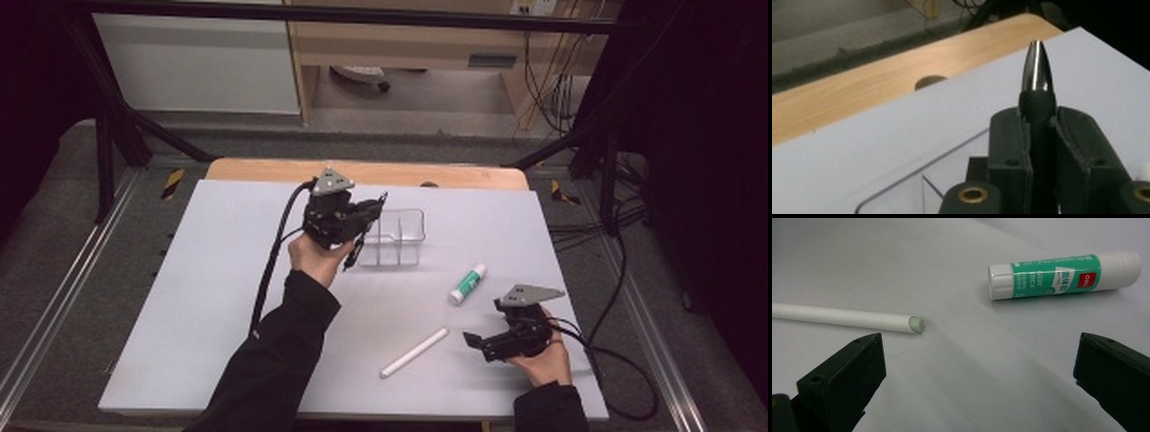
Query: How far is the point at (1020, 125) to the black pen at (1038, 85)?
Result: 1.1 cm
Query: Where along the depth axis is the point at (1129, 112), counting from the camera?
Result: 40.6 cm
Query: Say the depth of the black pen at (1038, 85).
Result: 8.9 cm
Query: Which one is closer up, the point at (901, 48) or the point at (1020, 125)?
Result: the point at (1020, 125)
